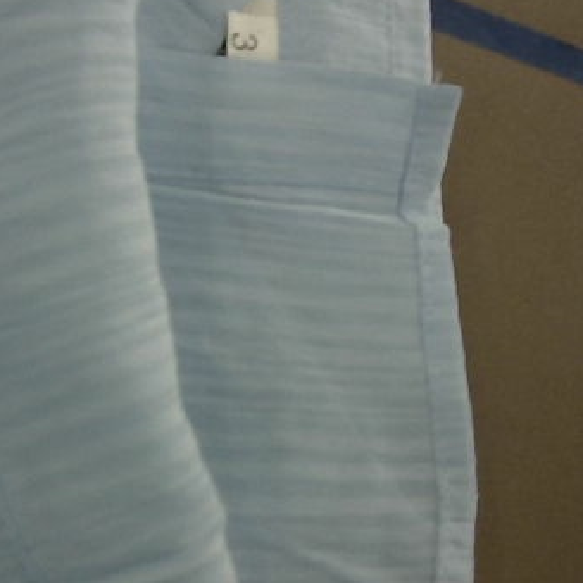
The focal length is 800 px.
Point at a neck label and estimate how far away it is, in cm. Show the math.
Location: (252, 30)
Opposite edges: (250, 0), (250, 59)
Span in the image = 59 - 0 = 59 px
Real span ≈ 1.3 cm
Depth = focal length · real span / span in the image = 800 · 1.3 / 59 = 17.6 cm
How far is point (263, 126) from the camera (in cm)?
17.1
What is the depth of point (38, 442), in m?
0.141
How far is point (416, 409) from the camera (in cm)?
17.3
